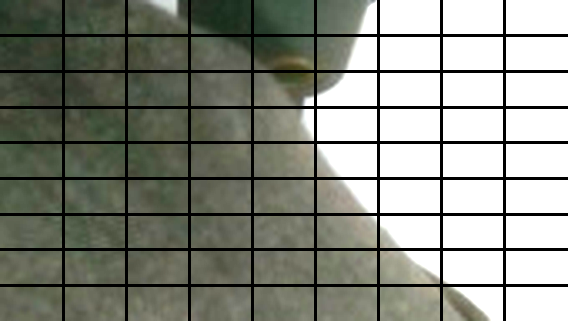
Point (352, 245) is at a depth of 7 cm.
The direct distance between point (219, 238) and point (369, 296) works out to 2 cm.
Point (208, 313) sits 6 cm from the camera.
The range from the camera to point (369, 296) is 7 cm.
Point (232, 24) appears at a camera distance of 7 cm.
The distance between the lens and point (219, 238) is 6 cm.
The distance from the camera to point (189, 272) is 6 cm.
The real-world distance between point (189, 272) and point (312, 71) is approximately 3 cm.
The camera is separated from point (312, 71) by 8 cm.
